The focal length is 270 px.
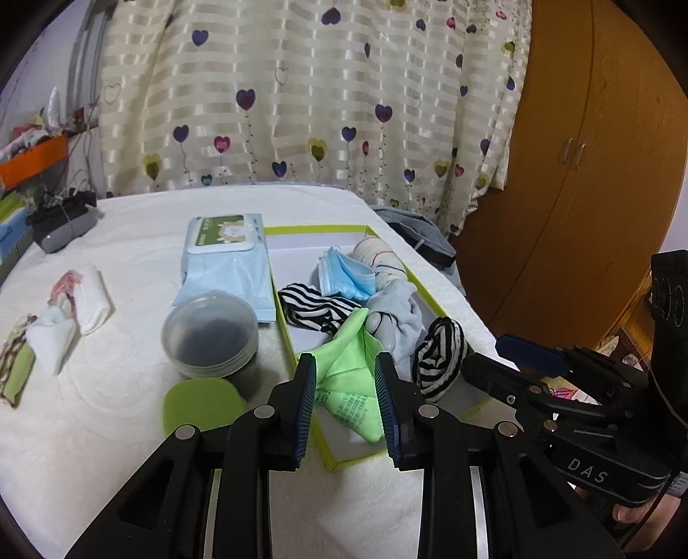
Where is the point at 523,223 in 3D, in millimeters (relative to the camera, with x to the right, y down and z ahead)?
(650, -246, 773)

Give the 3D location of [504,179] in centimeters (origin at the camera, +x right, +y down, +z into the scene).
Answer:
(60.8, -42.7, 80.4)

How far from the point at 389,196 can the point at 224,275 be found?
835mm

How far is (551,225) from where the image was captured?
26.35 inches

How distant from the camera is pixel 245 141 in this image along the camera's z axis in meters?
0.62

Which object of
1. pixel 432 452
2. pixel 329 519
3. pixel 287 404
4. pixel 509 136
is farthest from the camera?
pixel 509 136

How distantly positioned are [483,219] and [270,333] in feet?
3.26

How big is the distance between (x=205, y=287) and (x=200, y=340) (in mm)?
58

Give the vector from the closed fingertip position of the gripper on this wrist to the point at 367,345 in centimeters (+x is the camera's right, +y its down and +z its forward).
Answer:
(1.9, 0.8, 7.9)

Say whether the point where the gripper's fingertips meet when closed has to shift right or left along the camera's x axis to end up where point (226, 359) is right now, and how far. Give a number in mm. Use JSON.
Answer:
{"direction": "left", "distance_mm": 71}

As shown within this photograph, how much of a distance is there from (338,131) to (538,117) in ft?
2.36

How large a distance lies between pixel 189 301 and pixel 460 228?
1020 millimetres

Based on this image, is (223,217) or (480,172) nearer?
(223,217)

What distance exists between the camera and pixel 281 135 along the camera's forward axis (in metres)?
0.60

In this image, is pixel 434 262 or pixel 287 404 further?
pixel 434 262

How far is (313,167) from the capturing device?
2.414 ft

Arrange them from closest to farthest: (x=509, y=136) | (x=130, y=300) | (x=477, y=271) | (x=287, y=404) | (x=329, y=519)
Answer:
(x=287, y=404) → (x=329, y=519) → (x=130, y=300) → (x=509, y=136) → (x=477, y=271)

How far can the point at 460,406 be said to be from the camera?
8.04 inches

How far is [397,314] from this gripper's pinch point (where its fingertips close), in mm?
91

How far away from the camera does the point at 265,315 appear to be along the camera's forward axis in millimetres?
213

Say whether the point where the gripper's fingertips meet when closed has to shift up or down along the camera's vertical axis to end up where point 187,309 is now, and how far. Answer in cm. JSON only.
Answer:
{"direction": "up", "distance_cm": 2.2}

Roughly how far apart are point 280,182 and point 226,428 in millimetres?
689

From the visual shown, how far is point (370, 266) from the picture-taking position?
28.1 centimetres

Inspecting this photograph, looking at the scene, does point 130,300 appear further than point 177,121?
No

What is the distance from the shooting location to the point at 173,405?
0.370 feet

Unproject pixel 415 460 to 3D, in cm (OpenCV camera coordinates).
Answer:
(2.1, 5.0, 6.5)

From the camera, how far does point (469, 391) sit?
0.21 metres
